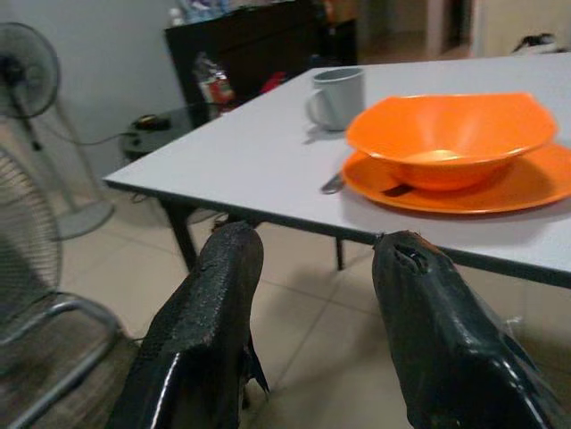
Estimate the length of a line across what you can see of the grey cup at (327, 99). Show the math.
Real span ≈ 8.6 cm
Opposite edges: (308, 99), (363, 99)
Apparent span = 363 - 308 = 55 px
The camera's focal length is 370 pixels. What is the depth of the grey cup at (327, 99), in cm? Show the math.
Depth = focal length × real span / apparent span = 370 × 8.6 / 55 = 57.9 cm
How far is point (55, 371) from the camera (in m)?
0.58
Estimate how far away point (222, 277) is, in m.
0.07
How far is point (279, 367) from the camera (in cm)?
97.2
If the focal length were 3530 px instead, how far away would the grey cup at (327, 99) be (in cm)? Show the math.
Depth = focal length × real span / apparent span = 3530 × 8.6 / 55 = 552.0 cm
